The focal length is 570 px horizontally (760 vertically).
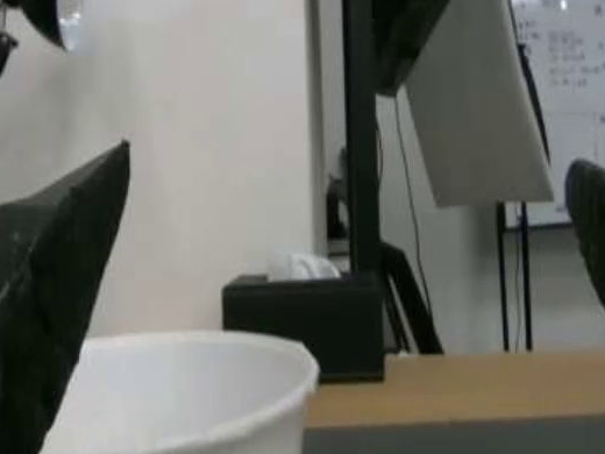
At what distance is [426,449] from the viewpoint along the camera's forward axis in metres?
0.497

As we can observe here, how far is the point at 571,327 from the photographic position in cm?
291.8

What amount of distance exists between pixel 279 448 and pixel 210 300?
0.556 m

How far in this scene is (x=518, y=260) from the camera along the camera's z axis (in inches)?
112.91

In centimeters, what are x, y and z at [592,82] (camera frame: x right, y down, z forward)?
(137.5, -51.6, 265.3)

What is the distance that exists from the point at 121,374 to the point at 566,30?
2718mm

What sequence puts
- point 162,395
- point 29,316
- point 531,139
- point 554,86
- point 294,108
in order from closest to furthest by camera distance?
point 29,316 < point 162,395 < point 294,108 < point 531,139 < point 554,86

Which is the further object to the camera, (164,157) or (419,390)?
(164,157)

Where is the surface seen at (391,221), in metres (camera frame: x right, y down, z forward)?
(0.457, -0.023, 2.941)

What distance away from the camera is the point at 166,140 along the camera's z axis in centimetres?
84.0

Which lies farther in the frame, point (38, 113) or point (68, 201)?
point (38, 113)

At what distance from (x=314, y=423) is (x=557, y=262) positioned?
266.0 cm

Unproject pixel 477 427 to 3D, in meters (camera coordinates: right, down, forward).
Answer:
(0.165, 0.141, 0.543)

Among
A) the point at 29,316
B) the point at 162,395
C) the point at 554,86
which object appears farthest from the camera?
the point at 554,86

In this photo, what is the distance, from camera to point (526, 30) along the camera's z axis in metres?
2.652

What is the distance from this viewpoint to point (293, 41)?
0.826 meters

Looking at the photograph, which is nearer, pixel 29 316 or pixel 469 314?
pixel 29 316

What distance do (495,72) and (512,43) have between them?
86 millimetres

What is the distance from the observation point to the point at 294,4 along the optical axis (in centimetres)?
82.5

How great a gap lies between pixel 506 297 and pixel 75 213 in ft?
9.324

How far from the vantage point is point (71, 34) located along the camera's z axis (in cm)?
71.1

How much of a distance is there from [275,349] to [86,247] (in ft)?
1.041

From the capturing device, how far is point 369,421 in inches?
22.50
